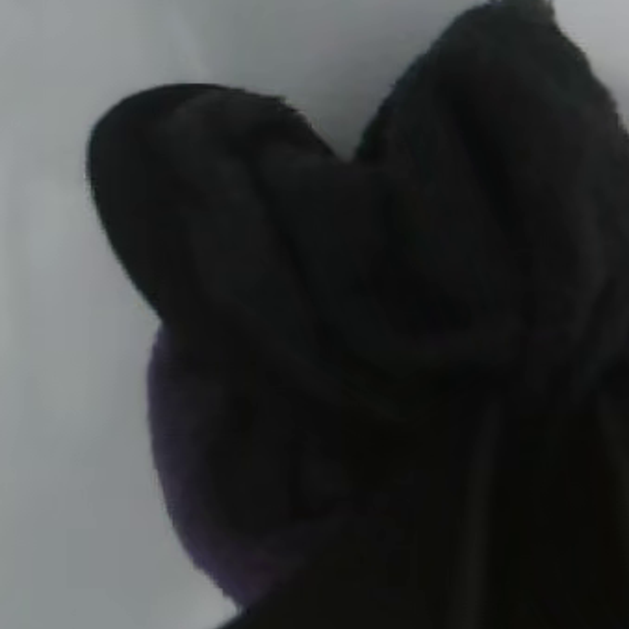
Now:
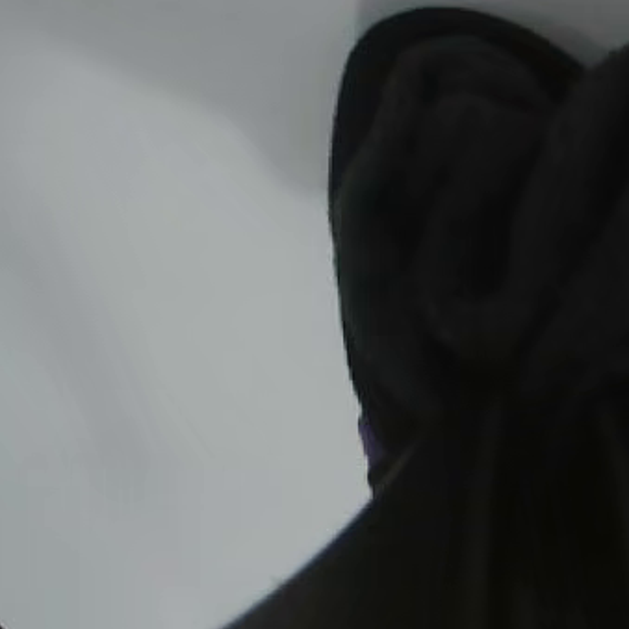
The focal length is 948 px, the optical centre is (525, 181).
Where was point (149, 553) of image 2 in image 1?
out of view
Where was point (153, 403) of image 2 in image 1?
out of view
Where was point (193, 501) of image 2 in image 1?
out of view
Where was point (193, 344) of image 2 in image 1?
out of view
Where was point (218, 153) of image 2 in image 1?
out of view
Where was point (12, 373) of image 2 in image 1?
out of view
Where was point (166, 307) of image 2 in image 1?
out of view
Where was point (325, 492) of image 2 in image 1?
out of view
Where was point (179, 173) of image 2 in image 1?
out of view
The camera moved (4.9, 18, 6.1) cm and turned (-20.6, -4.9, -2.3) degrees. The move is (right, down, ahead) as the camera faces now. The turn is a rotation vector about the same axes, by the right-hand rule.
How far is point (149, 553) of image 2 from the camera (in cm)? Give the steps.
In image 1: out of view, so can't triangulate
Depth: about 20.0 cm
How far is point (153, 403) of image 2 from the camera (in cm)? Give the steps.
In image 1: out of view, so can't triangulate
Depth: about 18.5 cm
